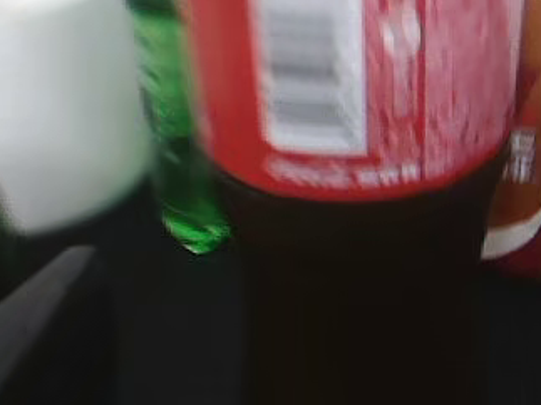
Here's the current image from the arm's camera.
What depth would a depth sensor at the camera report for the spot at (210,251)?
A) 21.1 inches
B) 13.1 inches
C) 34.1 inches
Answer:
B) 13.1 inches
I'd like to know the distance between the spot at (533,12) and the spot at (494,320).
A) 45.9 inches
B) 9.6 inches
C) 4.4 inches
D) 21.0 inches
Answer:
C) 4.4 inches
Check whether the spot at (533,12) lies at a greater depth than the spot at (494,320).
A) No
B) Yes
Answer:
A) No
